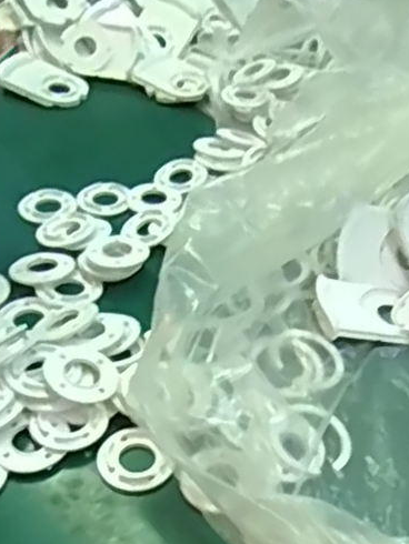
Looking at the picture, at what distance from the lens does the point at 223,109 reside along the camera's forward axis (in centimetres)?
75.0

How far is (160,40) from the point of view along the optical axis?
849 mm

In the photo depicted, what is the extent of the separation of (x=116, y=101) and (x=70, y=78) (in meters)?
0.054

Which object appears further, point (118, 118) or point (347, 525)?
point (118, 118)

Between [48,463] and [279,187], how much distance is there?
21.1cm

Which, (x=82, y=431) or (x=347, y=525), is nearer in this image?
(x=347, y=525)

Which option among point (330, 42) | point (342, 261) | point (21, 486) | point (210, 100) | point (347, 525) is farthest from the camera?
point (210, 100)

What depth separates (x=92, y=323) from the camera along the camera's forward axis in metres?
0.495

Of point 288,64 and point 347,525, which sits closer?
point 347,525

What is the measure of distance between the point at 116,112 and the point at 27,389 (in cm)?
40.4

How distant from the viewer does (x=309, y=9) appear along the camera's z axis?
65.5 cm

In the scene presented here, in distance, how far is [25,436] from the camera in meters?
0.446

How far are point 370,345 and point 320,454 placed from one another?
10.5 centimetres

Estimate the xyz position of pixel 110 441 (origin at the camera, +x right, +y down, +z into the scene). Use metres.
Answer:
(-0.056, 0.100, 0.439)

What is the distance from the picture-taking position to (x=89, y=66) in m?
0.821

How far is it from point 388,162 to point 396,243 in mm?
93

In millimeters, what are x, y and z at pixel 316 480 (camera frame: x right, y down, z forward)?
(64, 119, 418)

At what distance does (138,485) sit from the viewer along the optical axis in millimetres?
419

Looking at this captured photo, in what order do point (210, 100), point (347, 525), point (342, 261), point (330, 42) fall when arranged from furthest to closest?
point (210, 100) → point (330, 42) → point (342, 261) → point (347, 525)

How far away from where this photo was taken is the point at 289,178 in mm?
459

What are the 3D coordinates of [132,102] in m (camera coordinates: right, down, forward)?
(-0.071, -0.168, 0.796)

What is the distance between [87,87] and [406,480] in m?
0.540

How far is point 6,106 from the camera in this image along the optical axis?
79.3 centimetres
